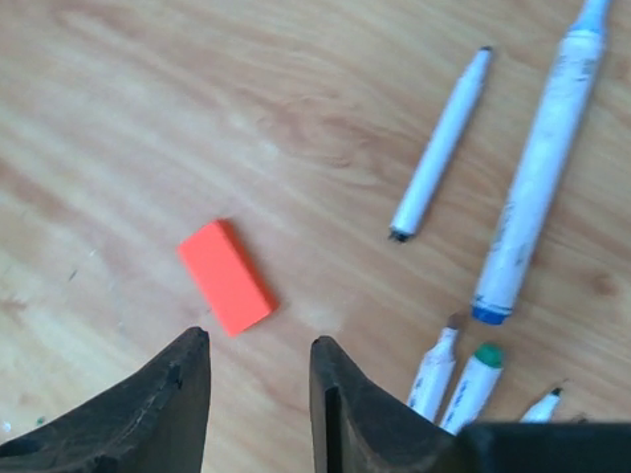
[request] Report the longest visible dimension of the orange-red block located at 214,255.
[A] 82 mm [B] 49 mm
[reply] [B]
[request] Verify: width of the orange-red block located at 214,255 > 10 mm?
[A] Yes [B] No
[reply] [A]
[request] Which one's further back, the white pen located at 467,89 or the orange-red block located at 214,255?
[A] the orange-red block [B] the white pen
[reply] [A]
